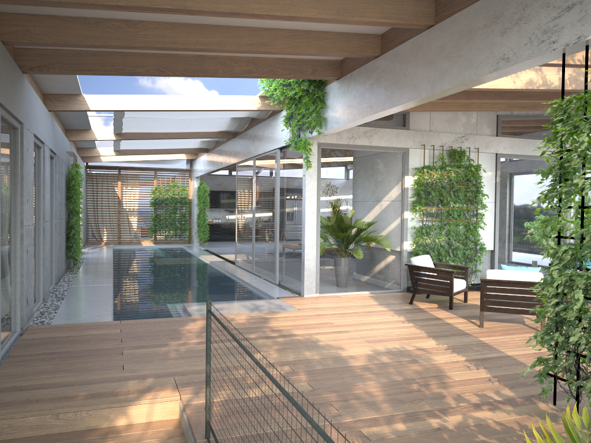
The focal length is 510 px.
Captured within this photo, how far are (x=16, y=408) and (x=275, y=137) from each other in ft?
24.3

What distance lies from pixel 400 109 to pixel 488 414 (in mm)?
3607

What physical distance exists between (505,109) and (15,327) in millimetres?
8629

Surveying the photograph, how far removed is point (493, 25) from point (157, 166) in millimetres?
18084

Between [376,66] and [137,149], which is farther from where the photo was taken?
[137,149]

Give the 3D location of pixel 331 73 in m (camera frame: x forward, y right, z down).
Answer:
(7.38, 0.52, -2.13)

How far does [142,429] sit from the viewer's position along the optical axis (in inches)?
153

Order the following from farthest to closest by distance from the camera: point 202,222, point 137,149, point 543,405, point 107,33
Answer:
point 202,222 → point 137,149 → point 107,33 → point 543,405

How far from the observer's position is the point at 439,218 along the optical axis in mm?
9551

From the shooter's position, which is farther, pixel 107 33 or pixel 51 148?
pixel 51 148

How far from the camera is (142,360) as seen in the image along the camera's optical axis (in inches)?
197

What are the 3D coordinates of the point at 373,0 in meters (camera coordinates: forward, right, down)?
(5.02, 0.77, -2.17)

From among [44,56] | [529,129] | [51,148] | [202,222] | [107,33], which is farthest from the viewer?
[202,222]

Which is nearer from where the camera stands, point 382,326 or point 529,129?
point 382,326

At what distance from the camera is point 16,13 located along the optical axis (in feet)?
16.4

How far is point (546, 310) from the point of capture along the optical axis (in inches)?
152

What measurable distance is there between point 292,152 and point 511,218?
462 cm

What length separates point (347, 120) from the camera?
715 centimetres

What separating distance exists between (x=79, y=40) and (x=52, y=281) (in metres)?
5.79

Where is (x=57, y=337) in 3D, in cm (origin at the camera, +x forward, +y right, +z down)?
(587, -273, 133)

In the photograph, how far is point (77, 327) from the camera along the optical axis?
249 inches

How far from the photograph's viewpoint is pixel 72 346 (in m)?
5.50

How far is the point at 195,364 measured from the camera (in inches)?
193
